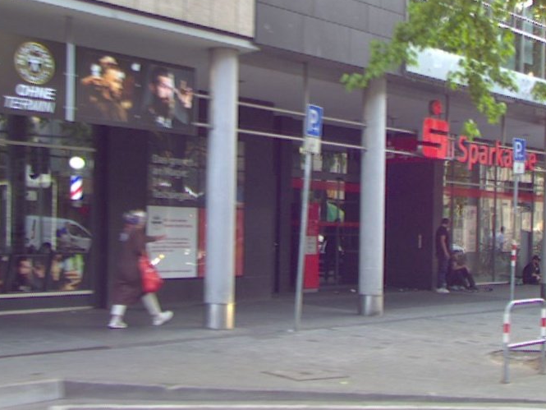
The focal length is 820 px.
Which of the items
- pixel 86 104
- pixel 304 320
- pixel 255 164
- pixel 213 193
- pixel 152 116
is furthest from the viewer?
pixel 255 164

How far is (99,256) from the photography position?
1371 cm

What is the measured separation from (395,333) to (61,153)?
22.1ft

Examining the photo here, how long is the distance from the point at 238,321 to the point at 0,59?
16.6 feet

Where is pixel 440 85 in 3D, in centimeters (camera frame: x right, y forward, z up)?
(308, 1547, 213)

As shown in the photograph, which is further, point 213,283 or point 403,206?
point 403,206

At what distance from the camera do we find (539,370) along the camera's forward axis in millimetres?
9359

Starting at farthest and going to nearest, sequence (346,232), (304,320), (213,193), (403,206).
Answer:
(346,232) > (403,206) > (304,320) > (213,193)

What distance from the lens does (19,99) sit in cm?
931

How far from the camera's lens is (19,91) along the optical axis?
30.4 feet

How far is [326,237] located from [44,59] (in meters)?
14.1

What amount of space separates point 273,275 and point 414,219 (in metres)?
5.83

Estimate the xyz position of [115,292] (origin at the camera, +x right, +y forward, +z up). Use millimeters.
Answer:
(-2245, 11370, -1201)

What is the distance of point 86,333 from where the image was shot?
10.2 m

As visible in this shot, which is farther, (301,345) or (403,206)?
(403,206)

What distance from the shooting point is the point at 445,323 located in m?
13.0

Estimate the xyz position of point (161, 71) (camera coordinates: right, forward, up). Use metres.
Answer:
(-1.49, 10.77, 1.70)

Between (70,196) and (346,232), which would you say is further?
(346,232)

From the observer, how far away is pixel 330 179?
1980 centimetres

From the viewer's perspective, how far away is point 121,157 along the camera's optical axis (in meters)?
13.8

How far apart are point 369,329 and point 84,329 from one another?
4.12 meters

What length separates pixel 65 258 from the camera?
43.6 feet

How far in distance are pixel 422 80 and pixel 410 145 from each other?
3.11m
